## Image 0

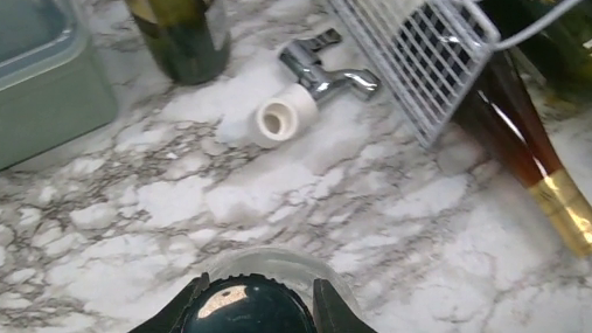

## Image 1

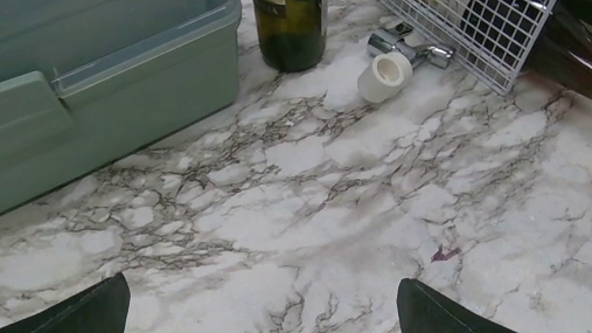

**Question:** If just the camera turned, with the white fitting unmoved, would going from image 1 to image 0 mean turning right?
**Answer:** yes

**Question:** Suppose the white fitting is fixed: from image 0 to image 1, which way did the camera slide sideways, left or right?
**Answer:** left

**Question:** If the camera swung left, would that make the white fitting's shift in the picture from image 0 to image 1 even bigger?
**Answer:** yes

